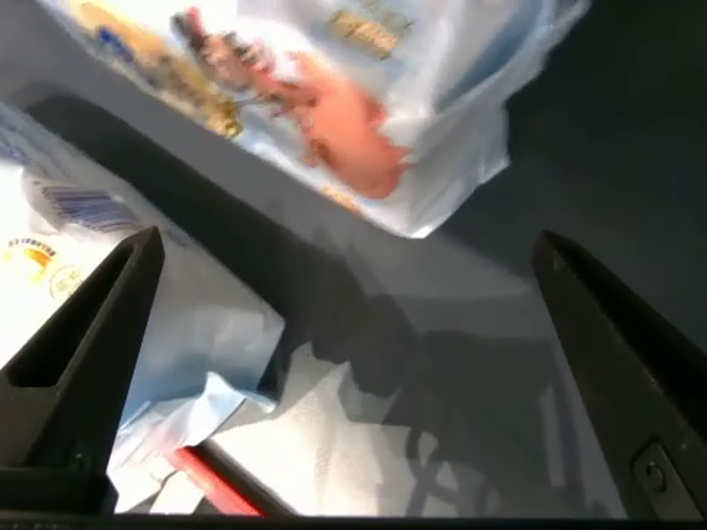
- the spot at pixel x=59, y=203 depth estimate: 14.2 centimetres
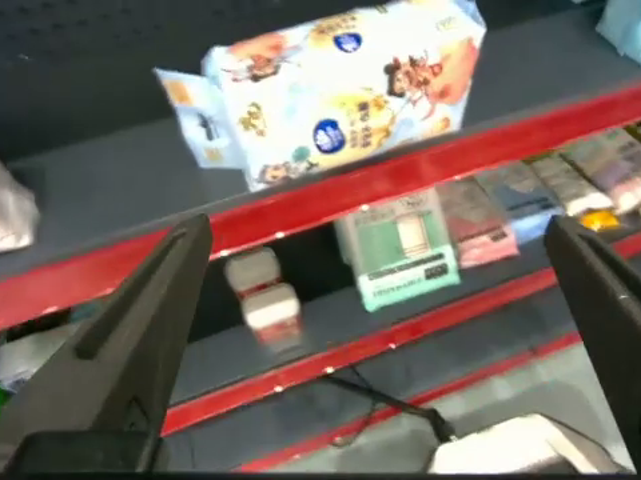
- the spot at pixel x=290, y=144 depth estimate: 34.3 centimetres
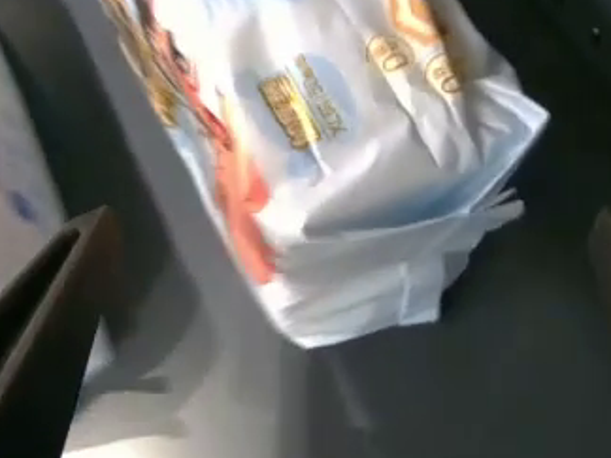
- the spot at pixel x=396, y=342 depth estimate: 21.1 centimetres
